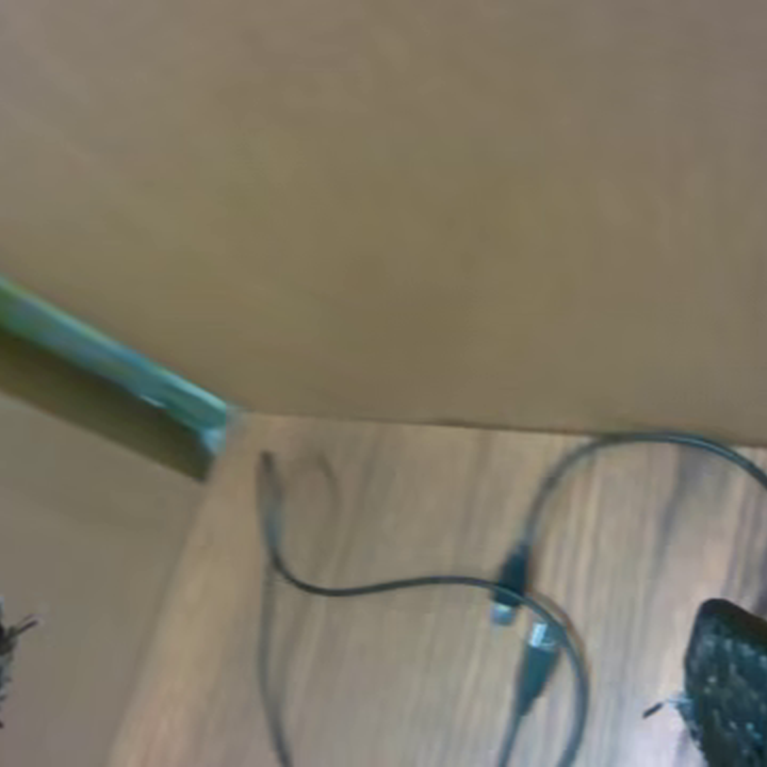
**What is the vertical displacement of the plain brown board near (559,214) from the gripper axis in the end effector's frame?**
up 2.7 cm

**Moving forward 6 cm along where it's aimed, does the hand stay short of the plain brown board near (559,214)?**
yep

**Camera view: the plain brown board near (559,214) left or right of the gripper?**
right

